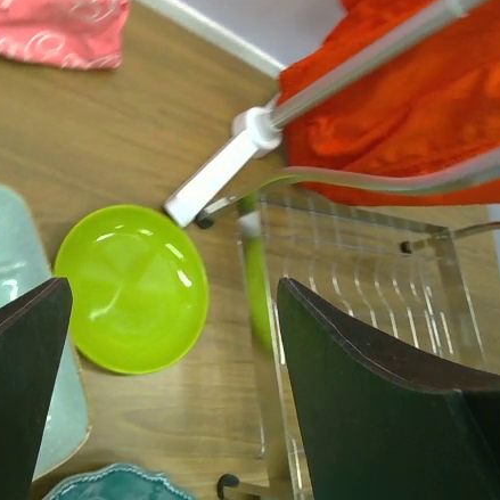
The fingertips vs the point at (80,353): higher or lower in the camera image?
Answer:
Higher.
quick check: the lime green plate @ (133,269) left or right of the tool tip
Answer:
Left.
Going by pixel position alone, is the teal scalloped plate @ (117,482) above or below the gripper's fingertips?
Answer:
Below.
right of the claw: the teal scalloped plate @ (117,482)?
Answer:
No.
